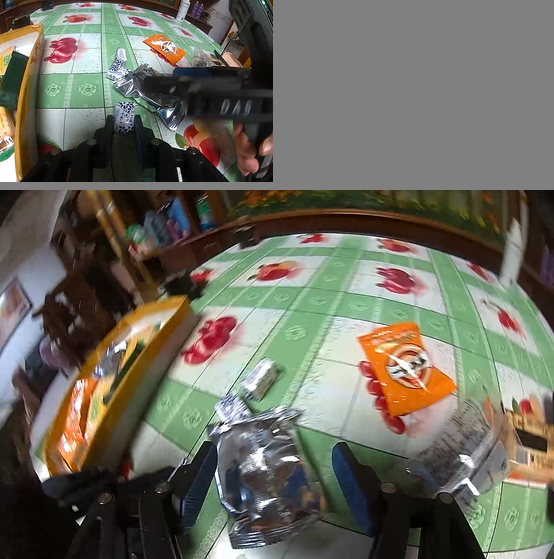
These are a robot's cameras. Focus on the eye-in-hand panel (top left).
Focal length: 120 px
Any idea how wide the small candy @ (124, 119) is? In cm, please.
about 2 centimetres
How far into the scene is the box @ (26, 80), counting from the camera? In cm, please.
about 9 centimetres
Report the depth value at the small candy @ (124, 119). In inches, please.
about 5 inches
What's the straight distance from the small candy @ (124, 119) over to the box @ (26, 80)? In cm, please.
about 11 centimetres
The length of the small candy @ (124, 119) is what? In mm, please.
about 34 millimetres
